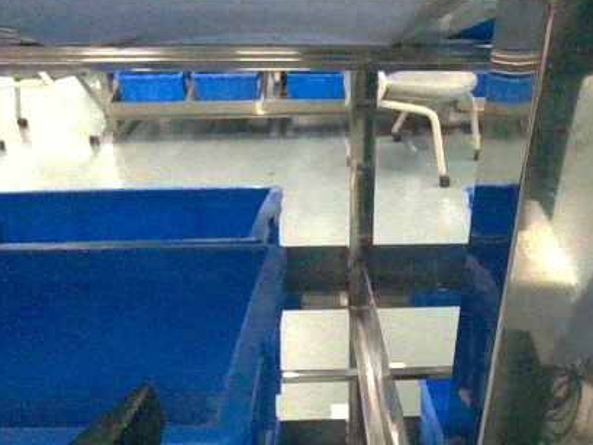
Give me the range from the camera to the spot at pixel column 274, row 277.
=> 20.8 inches.
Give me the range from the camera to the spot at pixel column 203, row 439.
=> 10.9 inches.
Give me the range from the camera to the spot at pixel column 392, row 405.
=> 24.4 inches.
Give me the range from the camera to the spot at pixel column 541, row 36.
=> 4.5 inches.
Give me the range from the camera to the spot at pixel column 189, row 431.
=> 11.2 inches.
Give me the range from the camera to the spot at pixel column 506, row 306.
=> 5.6 inches.
